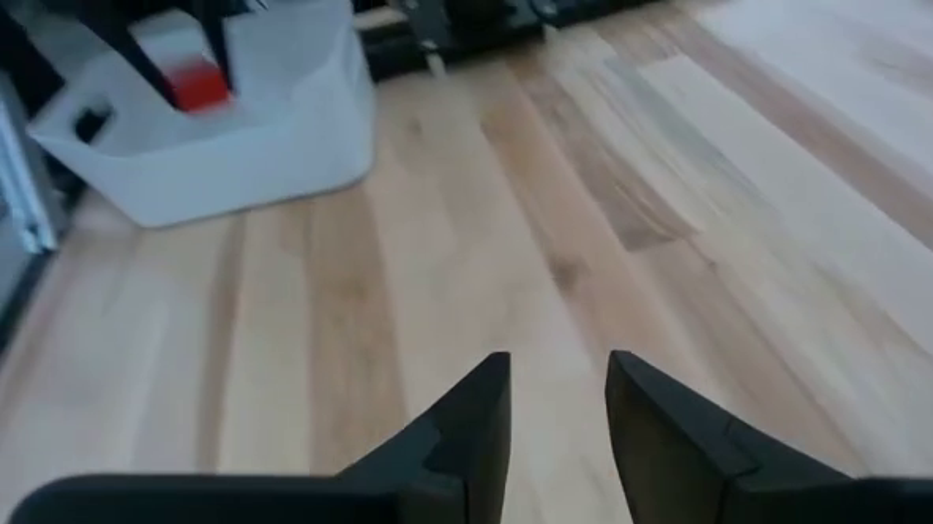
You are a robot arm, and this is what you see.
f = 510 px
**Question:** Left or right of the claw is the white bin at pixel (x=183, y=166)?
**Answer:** left

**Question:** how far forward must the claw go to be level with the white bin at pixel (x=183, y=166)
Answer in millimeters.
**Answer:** 240 mm

